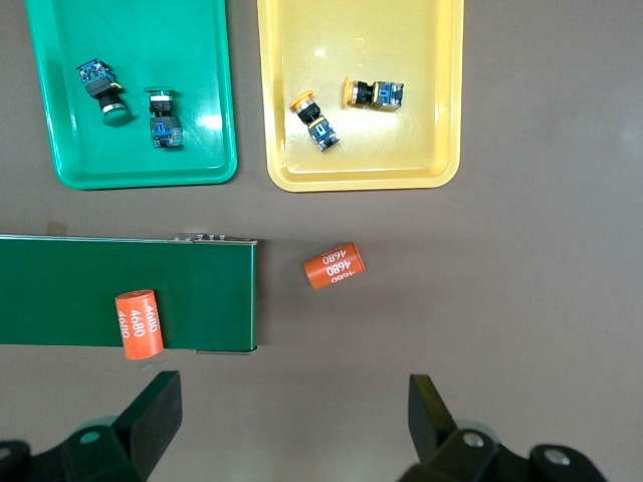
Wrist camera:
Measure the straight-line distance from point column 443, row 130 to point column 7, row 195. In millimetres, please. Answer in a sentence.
Point column 443, row 130 and point column 7, row 195 sit about 635 mm from each other.
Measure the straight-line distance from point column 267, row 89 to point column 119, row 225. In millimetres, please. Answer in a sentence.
Point column 267, row 89 and point column 119, row 225 sit about 294 mm from each other.
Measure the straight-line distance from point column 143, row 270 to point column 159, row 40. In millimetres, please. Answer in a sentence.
Point column 143, row 270 and point column 159, row 40 sit about 313 mm from each other.
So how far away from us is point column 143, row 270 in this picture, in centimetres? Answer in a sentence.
Point column 143, row 270 appears at a camera distance of 51.3 cm.
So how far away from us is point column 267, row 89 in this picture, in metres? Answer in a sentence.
The depth of point column 267, row 89 is 0.521 m.
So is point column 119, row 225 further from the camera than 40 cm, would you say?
Yes.
